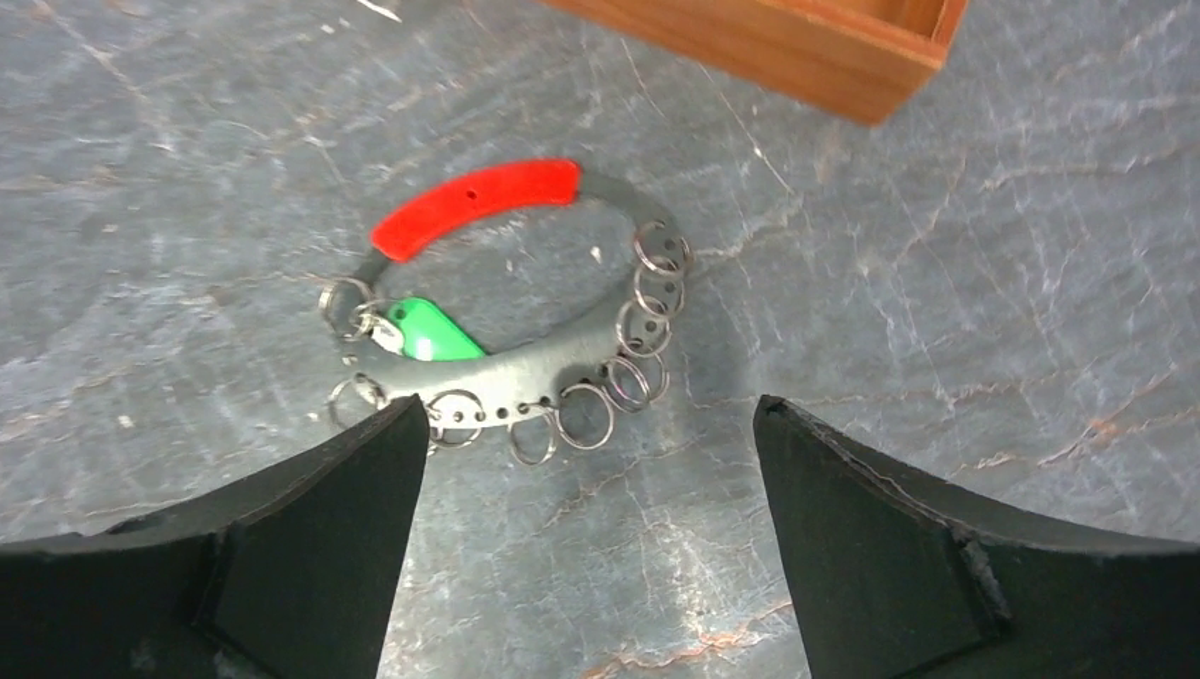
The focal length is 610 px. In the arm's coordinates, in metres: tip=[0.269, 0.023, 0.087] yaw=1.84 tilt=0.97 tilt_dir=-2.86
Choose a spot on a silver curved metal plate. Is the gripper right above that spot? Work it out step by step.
Silver curved metal plate: pixel (518, 381)
Spot straight below the gripper: (597, 404)
Offset right in the picture ≈ -0.029 m
Offset up in the picture ≈ 0.009 m
Picture right, in the arm's axes = (cos(yaw), sin(yaw)) = (cos(1.84), sin(1.84)) = (-0.266, 0.964)
Picture up, in the arm's axes = (-sin(yaw), cos(yaw)) = (-0.964, -0.266)
Move = offset right · picture right + offset up · picture up = -0.029 · (-0.266, 0.964) + 0.009 · (-0.964, -0.266) = (-0.001, -0.030) m
Goal = tip + move = (0.269, 0.023) + (-0.001, -0.030) = (0.268, -0.007) m
Distance to move = √((-0.001)² + (-0.030)²) = 0.030 m
Lined up (within 0.02 m)? 0.030 ≥ 0.02, so no
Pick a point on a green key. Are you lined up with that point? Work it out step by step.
Green key: pixel (435, 340)
Spot straight below the gripper: (597, 404)
Offset right in the picture ≈ -0.061 m
Offset up in the picture ≈ 0.024 m
Picture right, in the arm's axes = (cos(yaw), sin(yaw)) = (cos(1.84), sin(1.84)) = (-0.266, 0.964)
Picture up, in the arm's axes = (-sin(yaw), cos(yaw)) = (-0.964, -0.266)
Move = offset right · picture right + offset up · picture up = -0.061 · (-0.266, 0.964) + 0.024 · (-0.964, -0.266) = (-0.007, -0.065) m
Goal = tip + move = (0.269, 0.023) + (-0.007, -0.065) = (0.262, -0.042) m
Distance to move = √((-0.007)² + (-0.065)²) = 0.065 m
Lined up (within 0.02 m)? 0.065 ≥ 0.02, so no
